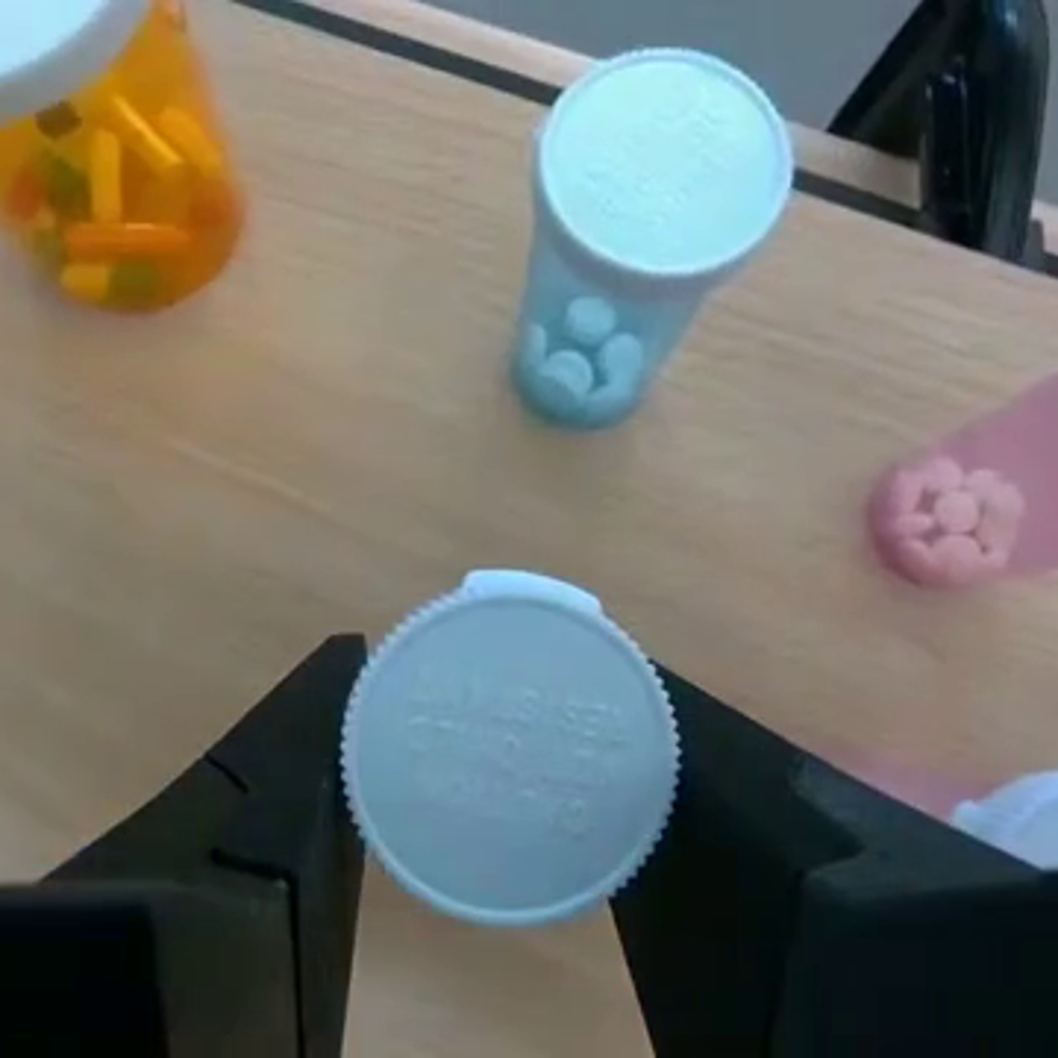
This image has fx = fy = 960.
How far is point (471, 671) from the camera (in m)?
0.074
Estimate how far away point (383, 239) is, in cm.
16.4
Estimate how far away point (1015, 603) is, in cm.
14.7
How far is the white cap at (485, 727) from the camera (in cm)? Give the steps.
Physical size ~ 2.6 cm
Opposite edges: (398, 626), (621, 884)
Size in pixels = sqrt((621 - 398)**2 + (884 - 626)**2) = 341 px
Distance from the camera = focal length * physical size / size in pixels = 960 * 2.6 / 341 = 7.3 cm
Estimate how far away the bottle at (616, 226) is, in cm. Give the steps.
Physical size ~ 2.3 cm
Opposite edges: (535, 163), (708, 296)
Size in pixels = sqrt((708 - 535)**2 + (296 - 163)**2) = 218 px
Distance from the camera = focal length * physical size / size in pixels = 960 * 2.3 / 218 = 10.1 cm
